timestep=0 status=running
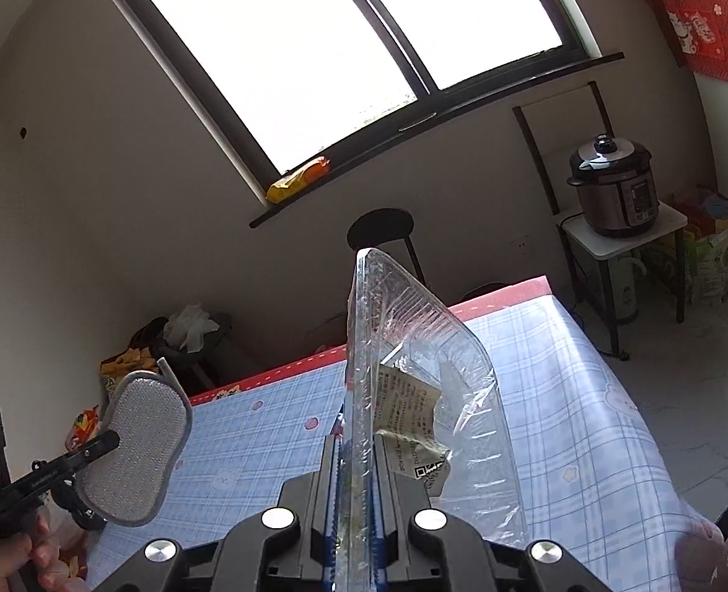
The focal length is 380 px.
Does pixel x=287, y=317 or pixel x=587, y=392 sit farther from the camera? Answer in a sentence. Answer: Of the pair pixel x=287, y=317 and pixel x=587, y=392, the one farther out is pixel x=287, y=317.
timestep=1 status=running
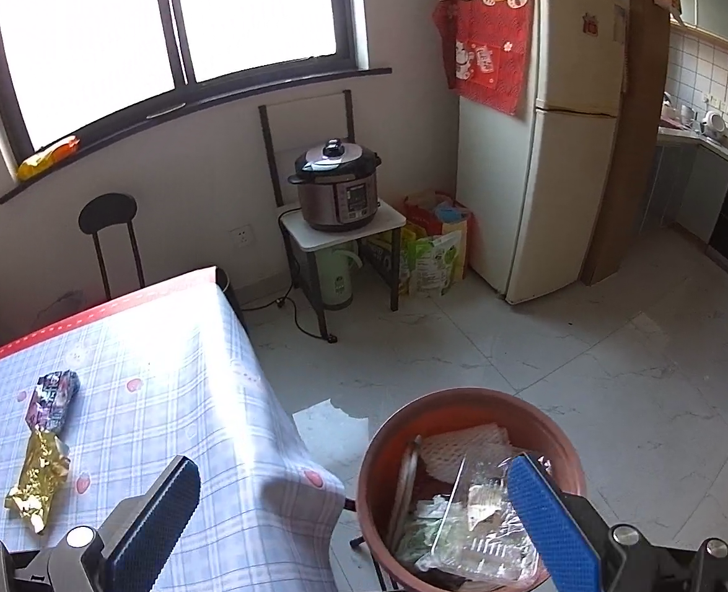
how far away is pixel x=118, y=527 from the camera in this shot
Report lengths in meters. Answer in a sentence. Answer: Pixel x=118, y=527 appears at a camera distance of 0.063 metres.
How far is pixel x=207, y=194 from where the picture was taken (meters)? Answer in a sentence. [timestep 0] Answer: Pixel x=207, y=194 appears at a camera distance of 1.366 metres.
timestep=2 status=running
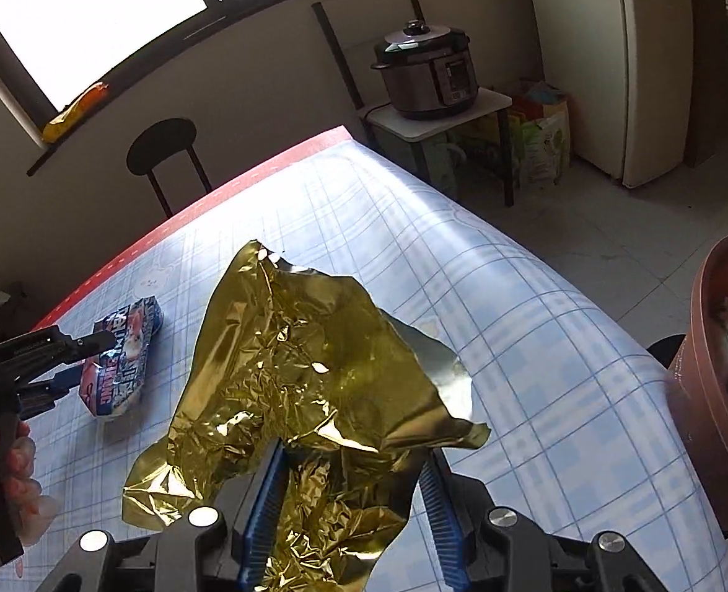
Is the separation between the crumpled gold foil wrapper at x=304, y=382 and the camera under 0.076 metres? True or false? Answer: False.
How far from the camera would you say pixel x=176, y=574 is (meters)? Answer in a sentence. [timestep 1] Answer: The depth of pixel x=176, y=574 is 0.257 metres.
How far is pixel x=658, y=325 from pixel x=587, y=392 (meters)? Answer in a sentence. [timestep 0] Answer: distance from pixel x=658, y=325 to pixel x=587, y=392 is roughly 1.194 metres
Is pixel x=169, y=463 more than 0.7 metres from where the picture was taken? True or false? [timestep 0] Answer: False.
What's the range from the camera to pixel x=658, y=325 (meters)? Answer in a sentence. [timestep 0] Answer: The camera depth at pixel x=658, y=325 is 1.130 metres.
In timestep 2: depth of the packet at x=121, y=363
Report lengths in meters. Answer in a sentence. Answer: The image puts the packet at x=121, y=363 at a depth of 0.280 metres.
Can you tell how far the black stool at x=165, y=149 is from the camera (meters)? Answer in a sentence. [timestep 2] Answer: The camera depth at the black stool at x=165, y=149 is 0.916 metres.
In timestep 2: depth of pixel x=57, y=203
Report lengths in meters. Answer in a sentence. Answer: The camera sees pixel x=57, y=203 at a depth of 0.958 metres.
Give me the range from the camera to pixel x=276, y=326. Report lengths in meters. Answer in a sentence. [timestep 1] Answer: The depth of pixel x=276, y=326 is 1.583 metres.
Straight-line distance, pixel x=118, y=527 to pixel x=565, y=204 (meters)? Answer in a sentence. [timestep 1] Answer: The real-world distance between pixel x=118, y=527 and pixel x=565, y=204 is approximately 1.596 metres.
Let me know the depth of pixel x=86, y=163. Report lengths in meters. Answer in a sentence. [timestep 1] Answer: Relative to the camera, pixel x=86, y=163 sits at a depth of 1.039 metres.
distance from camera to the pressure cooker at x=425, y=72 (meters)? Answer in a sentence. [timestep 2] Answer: In camera coordinates, the pressure cooker at x=425, y=72 has a depth of 0.897 metres.
